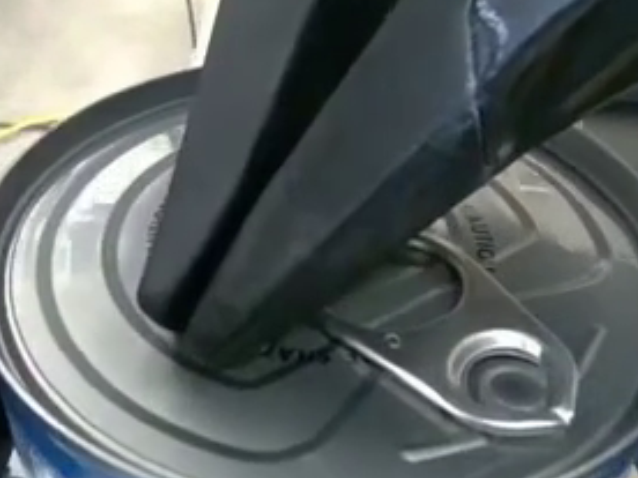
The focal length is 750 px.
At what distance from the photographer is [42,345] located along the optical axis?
0.262 feet

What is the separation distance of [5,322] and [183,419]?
0.024 m

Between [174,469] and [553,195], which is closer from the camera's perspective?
[174,469]

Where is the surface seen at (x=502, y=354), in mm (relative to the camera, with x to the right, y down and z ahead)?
(19, 12, 82)

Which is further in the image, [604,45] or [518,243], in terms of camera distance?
[518,243]

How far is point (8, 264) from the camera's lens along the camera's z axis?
86 mm

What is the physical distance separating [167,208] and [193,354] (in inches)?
0.65

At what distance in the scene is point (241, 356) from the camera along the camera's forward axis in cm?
7.9

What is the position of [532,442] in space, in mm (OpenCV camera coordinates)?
(21, 20, 77)

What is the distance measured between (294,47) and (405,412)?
3.9 cm

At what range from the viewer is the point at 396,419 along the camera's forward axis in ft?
0.253

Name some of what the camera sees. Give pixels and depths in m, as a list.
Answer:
- silver pull-tab lid (338,384): 0.079 m

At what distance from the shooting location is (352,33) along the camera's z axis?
0.081 metres

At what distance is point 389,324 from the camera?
8.3 centimetres

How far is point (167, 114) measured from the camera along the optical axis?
0.353ft

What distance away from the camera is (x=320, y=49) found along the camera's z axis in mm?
79
